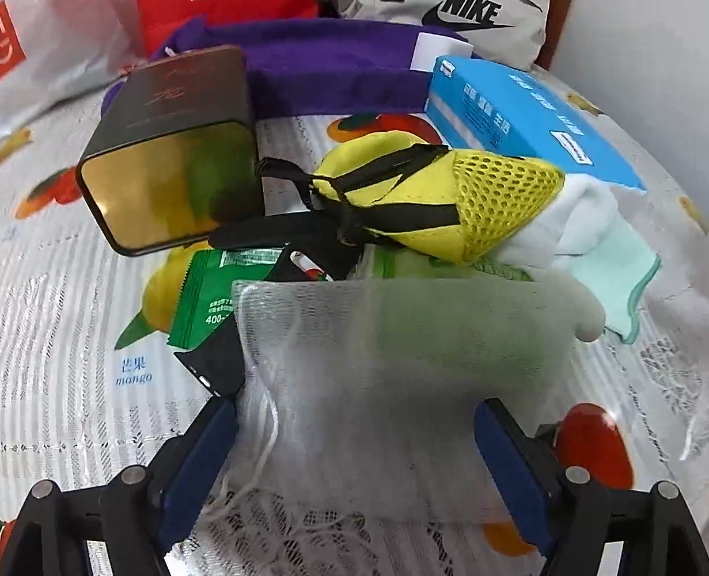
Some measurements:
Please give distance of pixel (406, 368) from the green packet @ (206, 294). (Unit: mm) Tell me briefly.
My estimate is 88mm.

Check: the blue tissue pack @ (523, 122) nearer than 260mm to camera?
yes

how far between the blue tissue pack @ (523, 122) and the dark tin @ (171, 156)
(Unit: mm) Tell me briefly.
172mm or so.

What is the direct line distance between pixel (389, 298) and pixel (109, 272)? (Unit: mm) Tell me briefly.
That's roughly 140mm.

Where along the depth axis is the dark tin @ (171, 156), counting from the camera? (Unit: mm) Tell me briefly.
The dark tin @ (171, 156) sits about 121mm away.

